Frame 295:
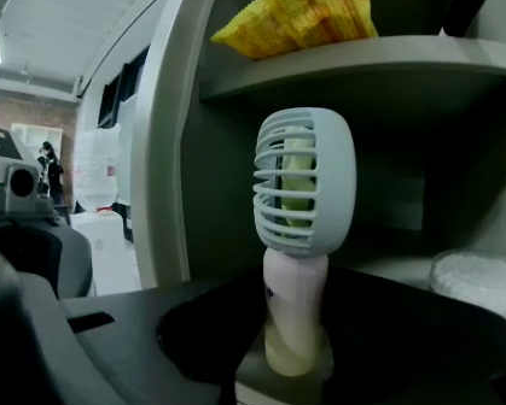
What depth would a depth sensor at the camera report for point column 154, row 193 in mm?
112
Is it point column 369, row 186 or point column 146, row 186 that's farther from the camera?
point column 369, row 186
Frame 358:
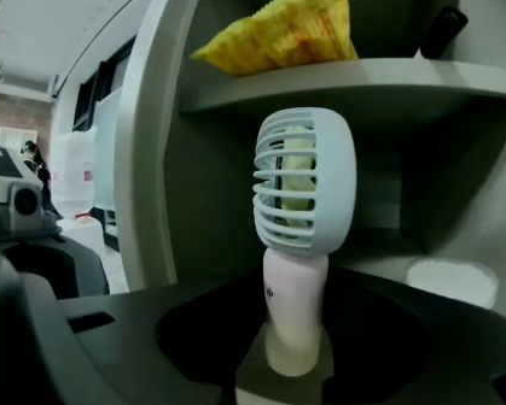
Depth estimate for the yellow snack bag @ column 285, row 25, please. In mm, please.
73
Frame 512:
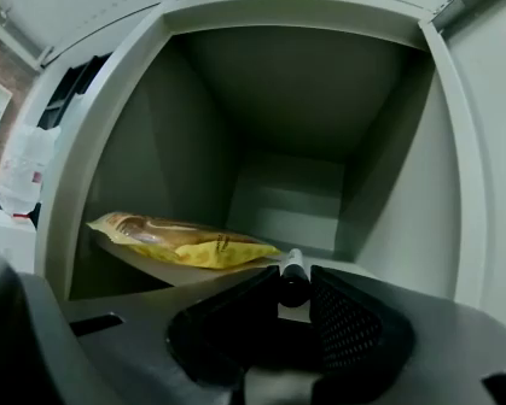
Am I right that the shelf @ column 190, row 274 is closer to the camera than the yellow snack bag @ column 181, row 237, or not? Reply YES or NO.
NO.
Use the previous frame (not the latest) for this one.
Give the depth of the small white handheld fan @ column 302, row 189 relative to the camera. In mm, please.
70
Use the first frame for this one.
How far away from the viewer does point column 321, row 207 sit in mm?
61
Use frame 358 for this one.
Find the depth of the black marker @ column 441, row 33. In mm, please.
39
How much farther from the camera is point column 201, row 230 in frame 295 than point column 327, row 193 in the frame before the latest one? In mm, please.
106
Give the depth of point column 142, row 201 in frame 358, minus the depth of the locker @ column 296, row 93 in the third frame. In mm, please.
-122
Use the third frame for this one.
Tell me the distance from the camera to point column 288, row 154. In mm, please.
490
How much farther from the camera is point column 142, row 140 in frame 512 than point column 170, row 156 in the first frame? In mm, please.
88
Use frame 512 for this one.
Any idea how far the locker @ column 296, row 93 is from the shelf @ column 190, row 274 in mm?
261
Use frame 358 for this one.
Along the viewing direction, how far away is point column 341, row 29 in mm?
67
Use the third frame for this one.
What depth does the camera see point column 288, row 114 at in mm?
300
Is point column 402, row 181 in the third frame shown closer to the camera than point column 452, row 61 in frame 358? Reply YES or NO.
NO.
